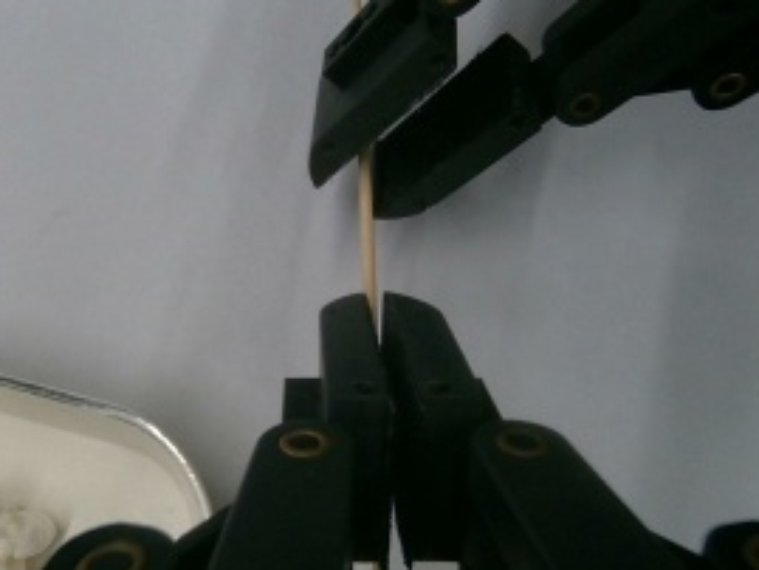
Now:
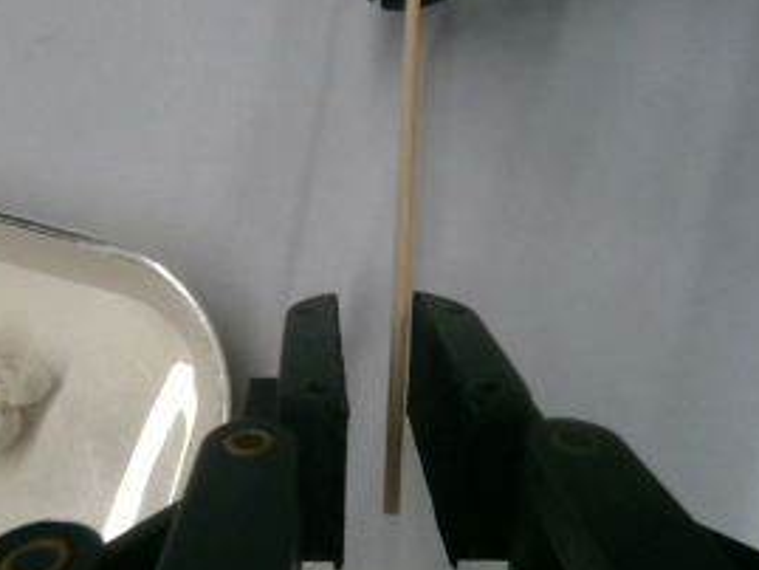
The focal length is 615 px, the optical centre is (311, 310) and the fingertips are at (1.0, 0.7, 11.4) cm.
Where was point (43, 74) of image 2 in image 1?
[57, 245]
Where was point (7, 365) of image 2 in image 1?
[14, 519]
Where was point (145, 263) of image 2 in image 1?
[139, 424]
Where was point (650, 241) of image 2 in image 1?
[615, 378]
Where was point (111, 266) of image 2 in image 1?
[109, 426]
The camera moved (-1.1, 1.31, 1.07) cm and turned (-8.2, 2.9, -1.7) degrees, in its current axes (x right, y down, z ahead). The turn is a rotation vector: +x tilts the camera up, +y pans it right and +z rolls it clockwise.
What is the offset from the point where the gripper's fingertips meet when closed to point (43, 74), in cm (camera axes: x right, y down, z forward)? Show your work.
Match in image 1: (57, 245)
Lens distortion: small
With the camera's turn undone = (57, 245) rotated by (8.2, -2.9, 1.7) degrees = (16, 143)
Shift in y = 143 - 74 = 69 px
Pixels from centre = 143 - 310 = -167 px
Depth = (focal length * move down - pixels from centre * move ahead) / shift = (615 * 1.31 - (-167) * 1.07) / 69 = (805.65 - (-178.69)) / 69 = 984.34 / 69 = 14.3 cm
Right of the camera = (x - centre x) * depth / focal length = (43 - 311) * 14.3 / 615 = -6.2 cm
Down from the camera = (y - centre y) * depth / focal length = (74 - 310) * 14.3 / 615 = -5.5 cm
Offset = (right, down, depth) - fingertips = (-6.2, -5.5, 14.3) - (1.0, 0.7, 11.4) = (-7.2, -6.2, 2.9) cm
If I closed now, would that point be between the fingertips? no
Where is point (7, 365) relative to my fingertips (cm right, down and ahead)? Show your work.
Match in image 1: (14, 519)
Lens distortion: small
With the camera's turn undone = (14, 519) rotated by (8.2, -2.9, 1.7) degrees = (-18, 420)
Shift in y = 420 - 365 = 55 px
Pixels from centre = 420 - 310 = 110 px
Depth = (focal length * move down - pixels from centre * move ahead) / shift = (615 * 1.31 - 110 * 1.07) / 55 = (805.65 - 117.7) / 55 = 687.95 / 55 = 12.5 cm
Right of the camera = (x - centre x) * depth / focal length = (7 - 311) * 12.5 / 615 = -6.2 cm
Down from the camera = (y - centre y) * depth / focal length = (365 - 310) * 12.5 / 615 = 1.1 cm
Offset = (right, down, depth) - fingertips = (-6.2, 1.1, 12.5) - (1.0, 0.7, 11.4) = (-7.2, 0.4, 1.1) cm
If I closed now, would that point be between the fingertips? no
